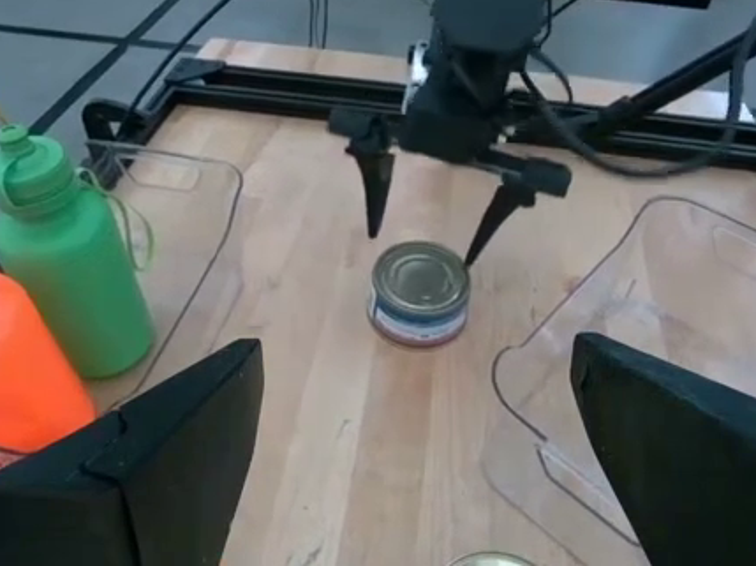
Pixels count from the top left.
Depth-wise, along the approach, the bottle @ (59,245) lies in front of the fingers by 22 cm.
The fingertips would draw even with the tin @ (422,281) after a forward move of 32 cm.
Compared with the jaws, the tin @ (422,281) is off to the right.
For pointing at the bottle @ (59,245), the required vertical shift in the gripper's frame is down.
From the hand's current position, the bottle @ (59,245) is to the left.
